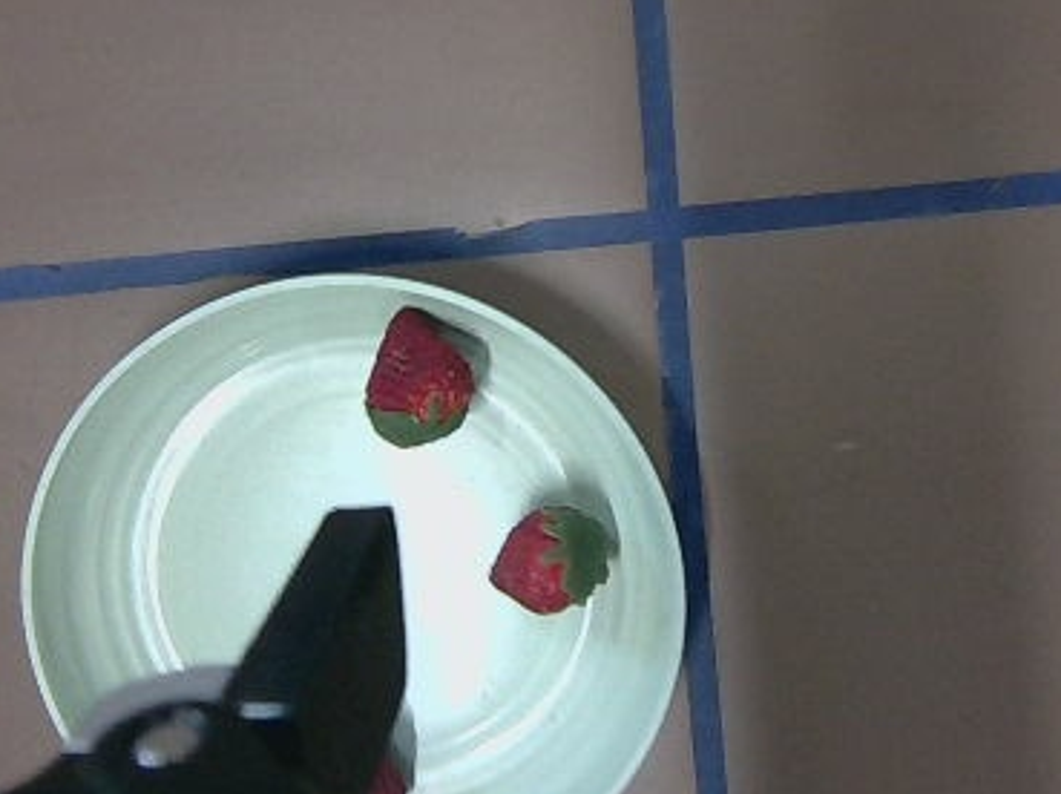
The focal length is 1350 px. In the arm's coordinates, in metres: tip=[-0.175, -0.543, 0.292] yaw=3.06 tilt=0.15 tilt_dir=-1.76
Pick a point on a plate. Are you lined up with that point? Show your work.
Plate: pixel (194, 478)
Spot straight below the gripper: (749, 295)
Offset right in the picture ≈ -0.168 m
Offset up in the picture ≈ -0.053 m
Picture right, in the arm's axes = (cos(yaw), sin(yaw)) = (cos(3.06), sin(3.06)) = (-0.997, 0.082)
Picture up, in the arm's axes = (-sin(yaw), cos(yaw)) = (-0.082, -0.997)
Move = offset right × picture right + offset up × picture up = -0.168 × (-0.997, 0.082) + (-0.053) × (-0.082, -0.997) = (0.172, 0.039) m
Goal = tip + move = (-0.175, -0.543) + (0.172, 0.039) = (-0.003, -0.504) m
Distance to move = √(0.172² + 0.039²) = 0.176 m
Lined up (within 0.02 m)? 0.176 ≥ 0.02, so no
